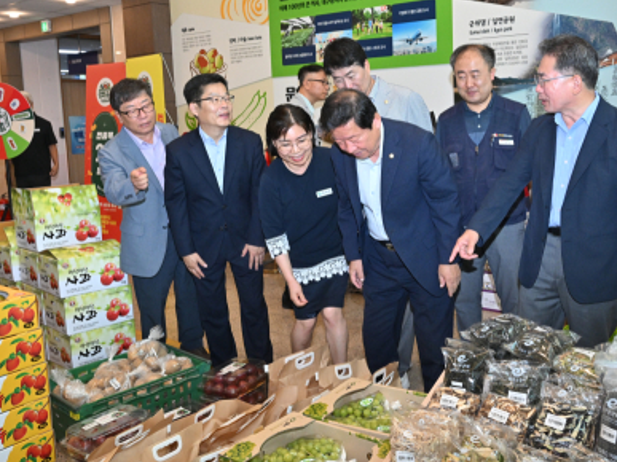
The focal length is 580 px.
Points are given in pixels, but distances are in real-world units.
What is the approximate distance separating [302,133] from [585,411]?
1613mm

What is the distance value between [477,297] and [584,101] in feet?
4.15

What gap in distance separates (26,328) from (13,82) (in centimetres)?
815

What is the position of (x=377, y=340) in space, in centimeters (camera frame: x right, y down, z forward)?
(33, 51, 276)

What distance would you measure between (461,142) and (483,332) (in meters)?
1.35

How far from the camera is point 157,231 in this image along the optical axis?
3.21 metres

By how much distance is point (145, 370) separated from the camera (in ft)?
9.29

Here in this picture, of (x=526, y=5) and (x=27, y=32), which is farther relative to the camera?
(x=27, y=32)

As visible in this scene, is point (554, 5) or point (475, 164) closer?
point (475, 164)

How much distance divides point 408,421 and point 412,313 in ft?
4.18

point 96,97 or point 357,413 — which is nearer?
point 357,413

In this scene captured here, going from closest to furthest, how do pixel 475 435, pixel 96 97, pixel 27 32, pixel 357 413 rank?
pixel 475 435 → pixel 357 413 → pixel 96 97 → pixel 27 32

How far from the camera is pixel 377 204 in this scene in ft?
8.29

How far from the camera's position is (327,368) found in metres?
2.59

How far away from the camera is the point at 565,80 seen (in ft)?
6.66

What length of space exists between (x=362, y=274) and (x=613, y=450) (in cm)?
143

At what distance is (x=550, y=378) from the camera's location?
1.63m

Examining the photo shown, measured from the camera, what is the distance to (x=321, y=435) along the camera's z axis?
2078 millimetres

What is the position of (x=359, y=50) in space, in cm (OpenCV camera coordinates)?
(26, -92, 291)

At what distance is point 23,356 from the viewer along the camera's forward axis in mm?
2401

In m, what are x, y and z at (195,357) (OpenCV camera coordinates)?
(-0.54, 0.61, 2.94)

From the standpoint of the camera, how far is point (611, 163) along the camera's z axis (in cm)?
205

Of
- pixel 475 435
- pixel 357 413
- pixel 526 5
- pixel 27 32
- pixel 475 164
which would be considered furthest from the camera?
pixel 27 32
